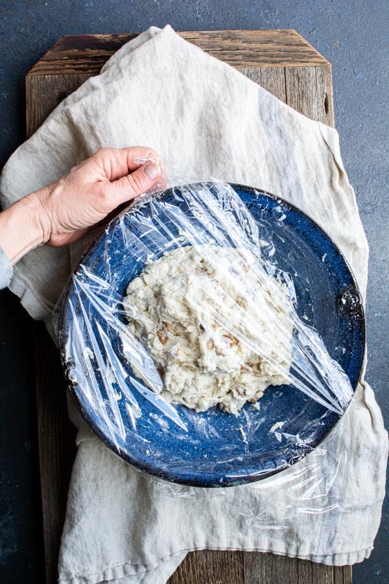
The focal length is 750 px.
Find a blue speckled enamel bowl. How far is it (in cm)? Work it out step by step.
Pixel: (279, 403)
Opposite edges: (144, 470), (334, 244)
Size in pixels = √((334 - 144)² + (470 - 244)²) = 295 px
Real size ≈ 29.3 cm
Distance from the camera = focal length × real size / size in pixels = 750 × 29.3 / 295 = 74.5 cm
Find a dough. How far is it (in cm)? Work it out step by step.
Pixel: (212, 326)
Opposite edges: (153, 261), (266, 386)
Size in pixels = √((266 - 153)² + (386 - 261)²) = 169 px
Real size ≈ 16.3 cm
Distance from the camera = focal length × real size / size in pixels = 750 × 16.3 / 169 = 72.3 cm
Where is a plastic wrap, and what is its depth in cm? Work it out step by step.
Pixel: (216, 330)
Opposite edges: (126, 211), (294, 494)
Size in pixels = √((294 - 126)² + (494 - 211)²) = 329 px
Real size ≈ 32.6 cm
Distance from the camera = focal length × real size / size in pixels = 750 × 32.6 / 329 = 74.3 cm
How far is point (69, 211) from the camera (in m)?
0.755
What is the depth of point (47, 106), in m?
0.841
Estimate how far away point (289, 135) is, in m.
0.830
